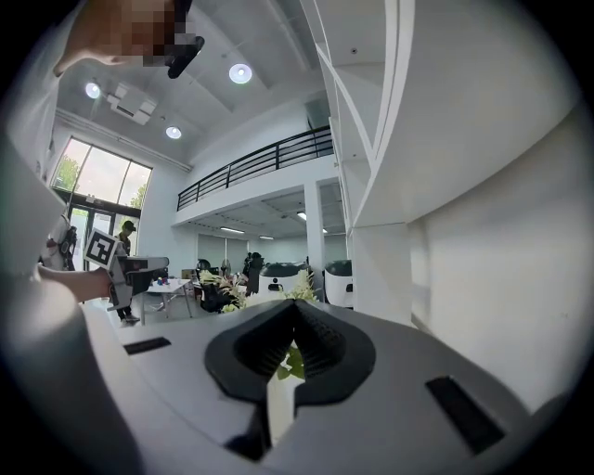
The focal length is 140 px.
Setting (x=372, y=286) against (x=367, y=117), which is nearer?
(x=367, y=117)

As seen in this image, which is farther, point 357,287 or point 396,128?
point 357,287

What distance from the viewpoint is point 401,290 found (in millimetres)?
437

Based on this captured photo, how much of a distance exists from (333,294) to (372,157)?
4.158 ft

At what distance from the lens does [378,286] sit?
0.471m

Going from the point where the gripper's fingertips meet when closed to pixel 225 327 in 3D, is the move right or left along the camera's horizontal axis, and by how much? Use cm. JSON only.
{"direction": "left", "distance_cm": 3.1}

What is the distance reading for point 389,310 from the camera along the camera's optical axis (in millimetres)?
440

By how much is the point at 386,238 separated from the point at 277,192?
225.6cm

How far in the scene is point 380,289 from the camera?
466mm

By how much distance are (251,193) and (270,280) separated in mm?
1924

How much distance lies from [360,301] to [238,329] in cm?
55.2

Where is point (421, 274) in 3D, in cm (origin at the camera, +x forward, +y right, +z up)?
(48.6, 55.9, -18.1)

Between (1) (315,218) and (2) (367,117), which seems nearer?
(2) (367,117)

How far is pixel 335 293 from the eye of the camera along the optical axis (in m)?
1.198

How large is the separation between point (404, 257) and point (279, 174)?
2426 millimetres

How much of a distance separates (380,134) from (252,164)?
10.920 feet

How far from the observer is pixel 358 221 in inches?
16.97

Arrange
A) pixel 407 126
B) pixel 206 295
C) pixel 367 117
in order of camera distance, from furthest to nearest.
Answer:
pixel 206 295
pixel 367 117
pixel 407 126

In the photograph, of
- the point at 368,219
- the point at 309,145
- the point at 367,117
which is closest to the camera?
the point at 367,117

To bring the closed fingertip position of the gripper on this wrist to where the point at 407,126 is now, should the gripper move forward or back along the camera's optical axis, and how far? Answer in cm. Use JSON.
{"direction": "back", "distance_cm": 2.5}

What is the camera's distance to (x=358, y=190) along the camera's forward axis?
54.6 cm

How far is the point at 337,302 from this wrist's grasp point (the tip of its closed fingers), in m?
1.271

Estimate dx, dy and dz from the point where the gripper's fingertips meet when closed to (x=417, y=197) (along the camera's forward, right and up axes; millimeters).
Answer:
(121, 253, 127)

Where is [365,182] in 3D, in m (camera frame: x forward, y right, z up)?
(0.538, 0.292, 0.217)

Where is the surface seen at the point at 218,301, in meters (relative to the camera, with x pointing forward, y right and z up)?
(1.910, -1.224, -1.065)

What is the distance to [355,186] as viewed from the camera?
21.72 inches

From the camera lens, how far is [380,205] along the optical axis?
0.915 feet
